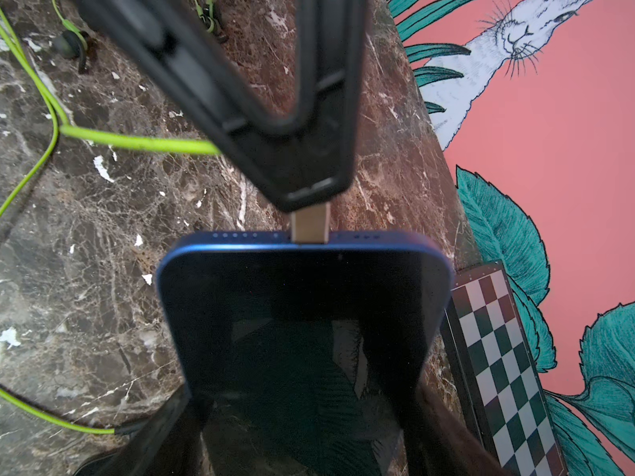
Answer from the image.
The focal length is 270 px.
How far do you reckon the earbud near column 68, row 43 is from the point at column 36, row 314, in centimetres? About 18.7 cm
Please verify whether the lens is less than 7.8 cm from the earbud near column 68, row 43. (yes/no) No
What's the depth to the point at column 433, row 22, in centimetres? About 45.9 cm
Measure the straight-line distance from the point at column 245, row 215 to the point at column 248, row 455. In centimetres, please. About 18.7 cm
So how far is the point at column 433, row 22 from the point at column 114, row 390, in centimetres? About 60.9 cm
